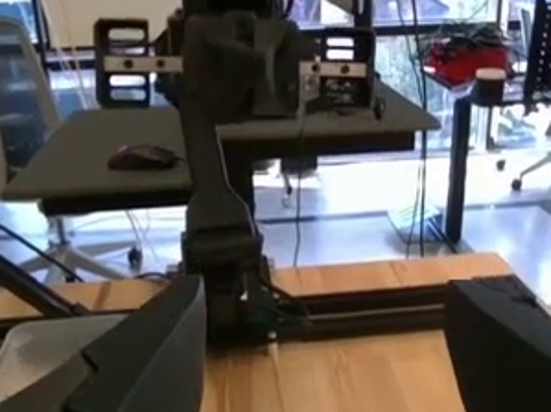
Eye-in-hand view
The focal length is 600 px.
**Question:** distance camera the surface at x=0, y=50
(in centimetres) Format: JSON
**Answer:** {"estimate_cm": 208.2}

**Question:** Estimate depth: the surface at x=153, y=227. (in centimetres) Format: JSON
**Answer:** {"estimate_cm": 286.5}

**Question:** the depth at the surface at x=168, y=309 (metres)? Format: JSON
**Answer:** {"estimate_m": 0.088}

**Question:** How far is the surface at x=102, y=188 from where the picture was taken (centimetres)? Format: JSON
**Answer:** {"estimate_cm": 104.6}

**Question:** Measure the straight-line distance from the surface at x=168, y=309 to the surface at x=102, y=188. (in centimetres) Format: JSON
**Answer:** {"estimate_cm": 100.1}

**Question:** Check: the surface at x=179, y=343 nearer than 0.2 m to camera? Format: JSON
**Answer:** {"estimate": true}

